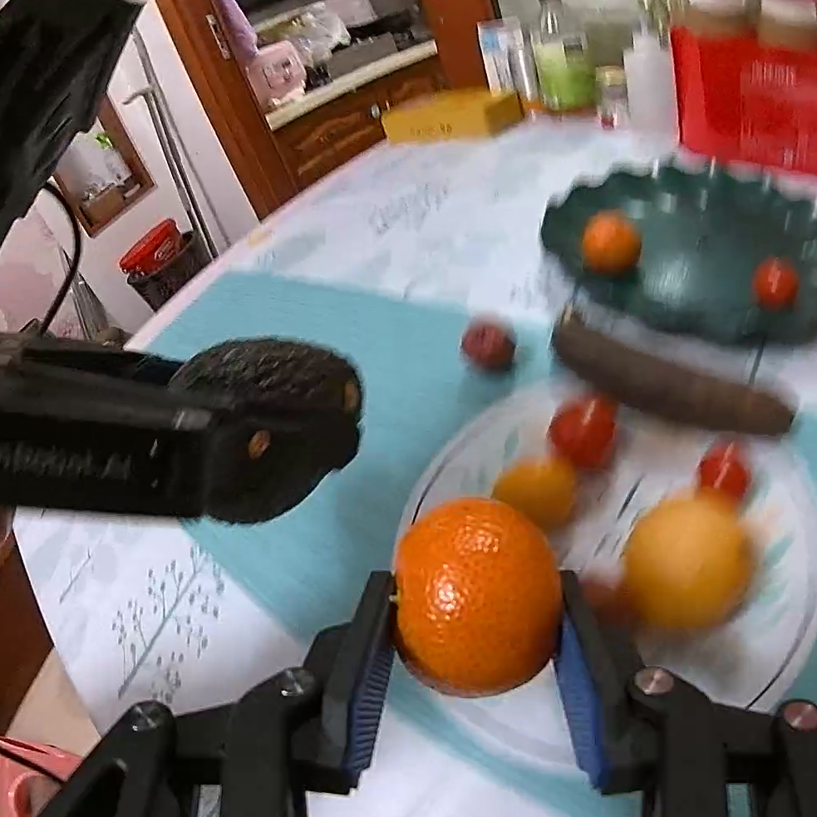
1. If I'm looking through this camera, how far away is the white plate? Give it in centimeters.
18.4
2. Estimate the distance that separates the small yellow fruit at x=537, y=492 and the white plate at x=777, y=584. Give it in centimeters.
11.4
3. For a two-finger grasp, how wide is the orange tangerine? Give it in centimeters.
3.6
